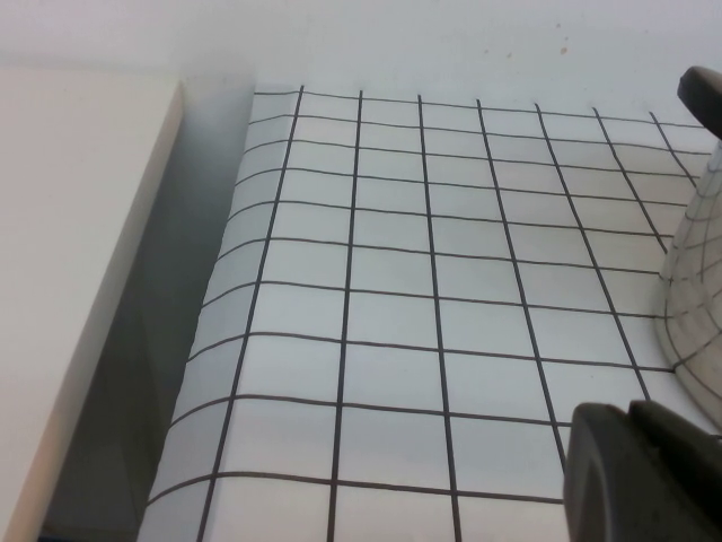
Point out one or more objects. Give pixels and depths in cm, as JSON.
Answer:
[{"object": "white board", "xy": [69, 259], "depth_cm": 36.0}]

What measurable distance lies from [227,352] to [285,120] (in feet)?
0.75

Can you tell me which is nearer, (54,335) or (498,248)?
(54,335)

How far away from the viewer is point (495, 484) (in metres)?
0.27

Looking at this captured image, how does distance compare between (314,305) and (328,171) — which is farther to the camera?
(328,171)

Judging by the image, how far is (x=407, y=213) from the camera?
415 mm

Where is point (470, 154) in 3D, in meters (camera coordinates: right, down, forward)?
(0.076, -0.084, 0.476)

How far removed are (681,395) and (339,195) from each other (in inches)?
8.75

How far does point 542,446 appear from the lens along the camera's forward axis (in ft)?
0.95

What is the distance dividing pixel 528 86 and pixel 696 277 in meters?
0.29

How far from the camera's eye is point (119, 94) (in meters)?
0.51

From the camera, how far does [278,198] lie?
1.376ft

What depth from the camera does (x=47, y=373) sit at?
0.983 feet

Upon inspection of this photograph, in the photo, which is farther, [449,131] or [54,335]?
[449,131]

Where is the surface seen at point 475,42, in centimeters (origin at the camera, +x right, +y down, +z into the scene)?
(8.9, -18.4, 53.9)

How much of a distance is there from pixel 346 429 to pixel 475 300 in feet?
0.36

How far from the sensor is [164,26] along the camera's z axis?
52.3cm

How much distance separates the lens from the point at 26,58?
536 mm
